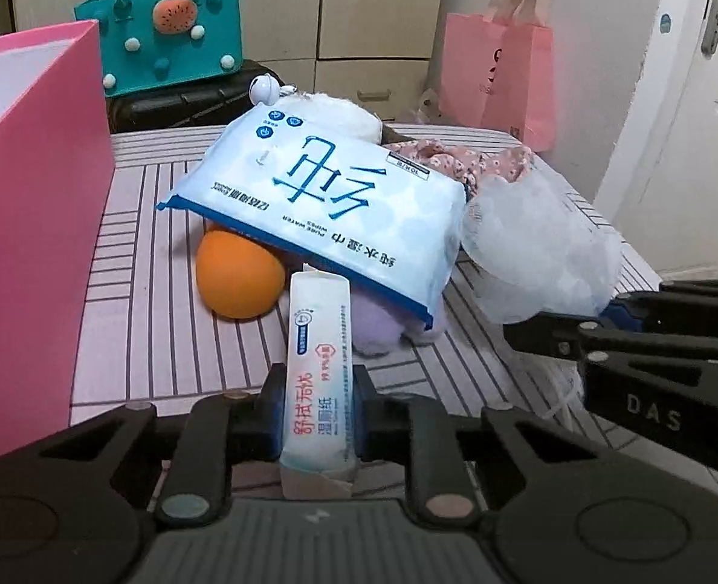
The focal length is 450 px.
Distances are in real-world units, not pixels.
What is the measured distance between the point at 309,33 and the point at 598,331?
104.6 cm

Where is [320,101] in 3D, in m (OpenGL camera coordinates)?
(-0.020, 0.107, -0.239)

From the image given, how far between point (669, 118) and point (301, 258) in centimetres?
84.5

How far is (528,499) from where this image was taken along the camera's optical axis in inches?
2.48

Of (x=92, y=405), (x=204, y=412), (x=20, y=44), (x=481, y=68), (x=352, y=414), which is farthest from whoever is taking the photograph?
(x=481, y=68)

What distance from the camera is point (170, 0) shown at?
23.49 inches

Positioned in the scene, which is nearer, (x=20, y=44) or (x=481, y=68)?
(x=20, y=44)

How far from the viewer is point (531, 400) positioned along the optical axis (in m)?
0.194

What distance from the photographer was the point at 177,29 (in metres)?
0.641

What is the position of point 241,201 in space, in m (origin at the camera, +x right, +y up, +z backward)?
(-0.049, 0.038, -0.181)

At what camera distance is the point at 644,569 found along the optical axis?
0.044m

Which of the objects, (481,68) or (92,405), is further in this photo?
(481,68)

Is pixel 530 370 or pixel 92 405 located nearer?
pixel 92 405

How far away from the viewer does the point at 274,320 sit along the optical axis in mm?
207

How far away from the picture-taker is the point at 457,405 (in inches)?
7.39

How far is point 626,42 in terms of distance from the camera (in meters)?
0.589

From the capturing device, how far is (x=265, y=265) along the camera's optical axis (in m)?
0.188

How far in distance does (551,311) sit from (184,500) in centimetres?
15.6

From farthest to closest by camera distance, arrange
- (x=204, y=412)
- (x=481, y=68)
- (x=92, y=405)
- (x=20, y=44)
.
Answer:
(x=481, y=68) > (x=20, y=44) > (x=92, y=405) > (x=204, y=412)

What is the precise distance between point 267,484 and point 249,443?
6.7 centimetres

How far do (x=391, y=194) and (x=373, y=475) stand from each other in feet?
0.392

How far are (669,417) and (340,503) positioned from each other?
9.5cm

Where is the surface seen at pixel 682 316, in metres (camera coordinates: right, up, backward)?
(0.141, -0.012, -0.159)
